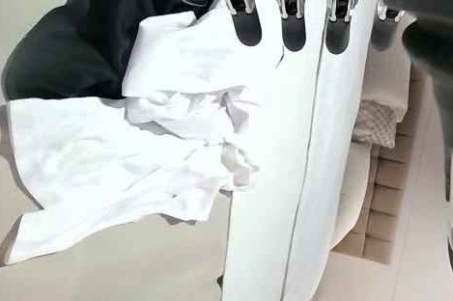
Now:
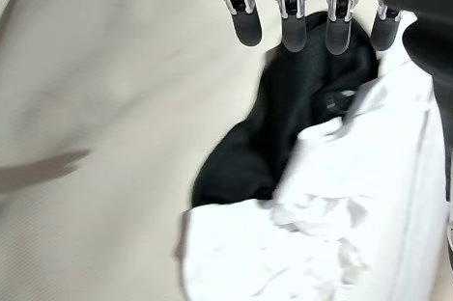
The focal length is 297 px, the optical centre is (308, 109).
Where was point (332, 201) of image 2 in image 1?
[196, 96]
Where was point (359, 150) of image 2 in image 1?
[214, 42]
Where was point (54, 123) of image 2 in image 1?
out of view
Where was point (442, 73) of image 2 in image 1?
on the gripper
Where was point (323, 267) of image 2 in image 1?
[205, 168]
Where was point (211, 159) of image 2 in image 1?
[23, 46]
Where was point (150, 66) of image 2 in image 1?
out of view
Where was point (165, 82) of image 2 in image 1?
out of view
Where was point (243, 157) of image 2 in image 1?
[70, 46]
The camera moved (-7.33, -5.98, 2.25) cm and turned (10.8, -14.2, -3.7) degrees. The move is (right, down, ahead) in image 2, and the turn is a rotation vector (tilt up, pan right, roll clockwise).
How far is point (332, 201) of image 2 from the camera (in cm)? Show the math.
Match in image 1: (196, 96)
Lens distortion: small
Corrected for the turn = (196, 96) rotated by (-10.8, 14.2, 3.7) degrees = (273, 147)
Disparity in x = 273 - 332 = -59 px
Pixels from centre = 273 - 308 = -35 px
Depth = (focal length * move right - pixels from centre * move ahead) / disparity = (297 * (-7.33) - (-35) * 2.25) / (-59) = (-2177.01 - (-78.75)) / (-59) = -2098.26 / (-59) = 35.6 cm
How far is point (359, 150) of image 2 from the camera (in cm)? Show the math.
Match in image 1: (214, 42)
Lens distortion: small
Corrected for the turn = (214, 42) rotated by (-10.8, 14.2, 3.7) degrees = (294, 98)
Disparity in x = 294 - 359 = -65 px
Pixels from centre = 294 - 308 = -14 px
Depth = (focal length * move right - pixels from centre * move ahead) / disparity = (297 * (-7.33) - (-14) * 2.25) / (-65) = (-2177.01 - (-31.5)) / (-65) = -2145.51 / (-65) = 33.0 cm
